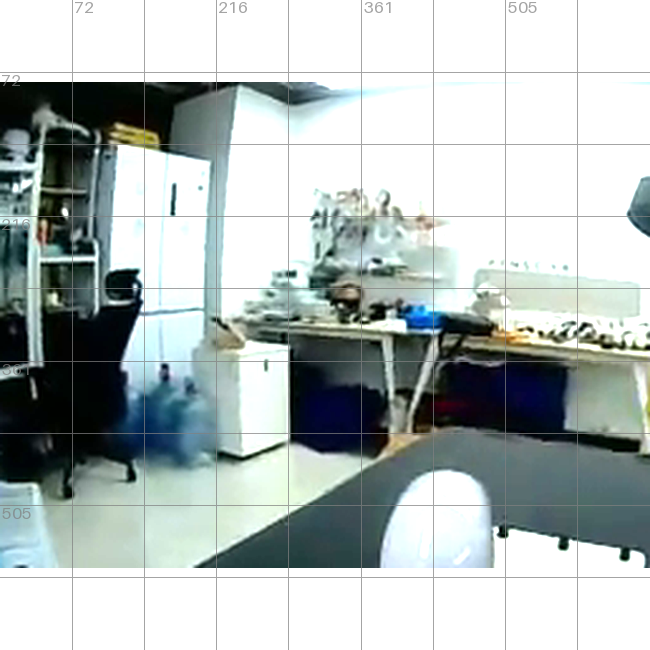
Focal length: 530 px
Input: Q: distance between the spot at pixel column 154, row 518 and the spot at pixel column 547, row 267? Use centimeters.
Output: It comes to 262 cm.
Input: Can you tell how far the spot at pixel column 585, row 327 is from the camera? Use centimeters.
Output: The camera is 272 cm from the spot at pixel column 585, row 327.
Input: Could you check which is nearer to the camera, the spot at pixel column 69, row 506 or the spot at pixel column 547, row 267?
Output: The spot at pixel column 69, row 506.
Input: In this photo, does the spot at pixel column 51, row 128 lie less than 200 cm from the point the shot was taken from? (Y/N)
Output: N
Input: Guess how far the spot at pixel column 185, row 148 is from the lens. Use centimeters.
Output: About 401 cm from the camera.
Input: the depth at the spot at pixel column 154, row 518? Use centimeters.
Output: 219 cm.
